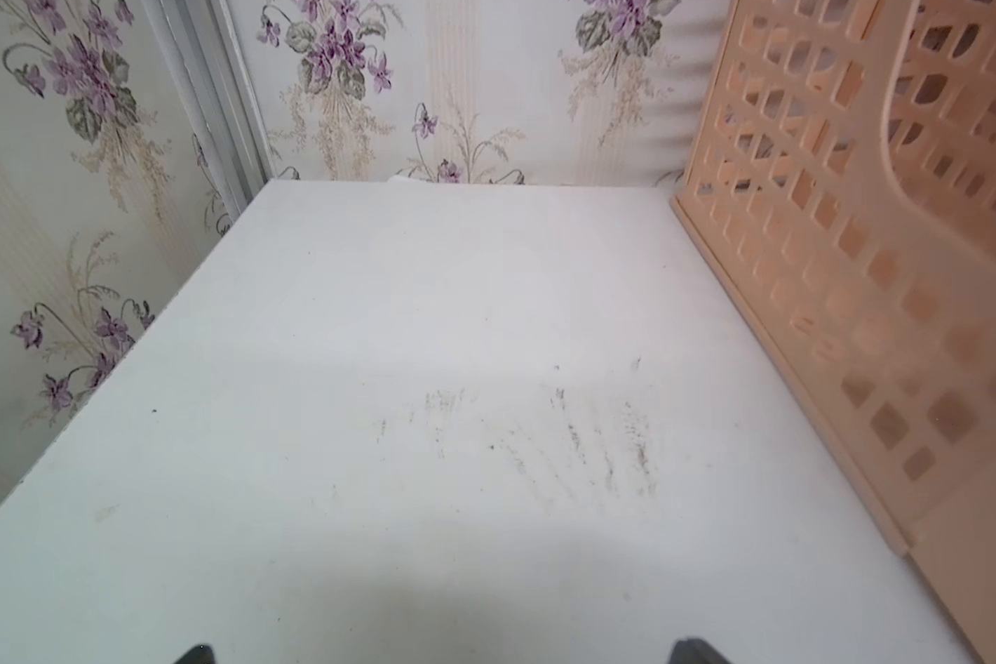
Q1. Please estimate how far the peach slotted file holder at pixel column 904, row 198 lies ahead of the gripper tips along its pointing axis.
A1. 12.4 centimeters

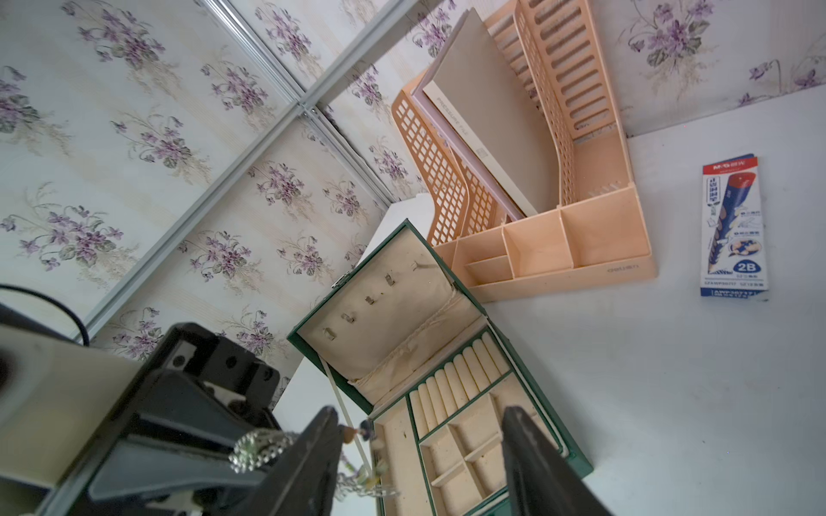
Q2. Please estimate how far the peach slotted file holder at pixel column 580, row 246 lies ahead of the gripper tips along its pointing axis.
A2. 30.5 centimeters

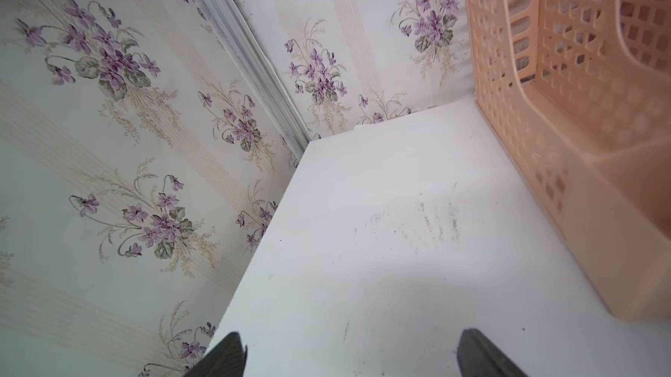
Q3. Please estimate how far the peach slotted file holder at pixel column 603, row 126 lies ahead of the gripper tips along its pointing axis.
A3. 19.8 centimeters

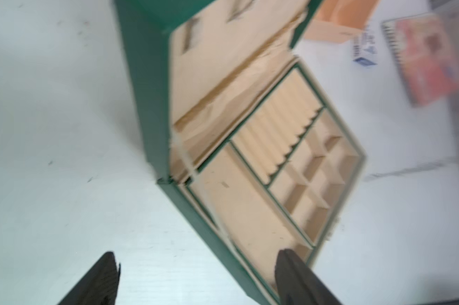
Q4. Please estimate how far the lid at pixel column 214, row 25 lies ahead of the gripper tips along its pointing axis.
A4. 8.3 centimeters

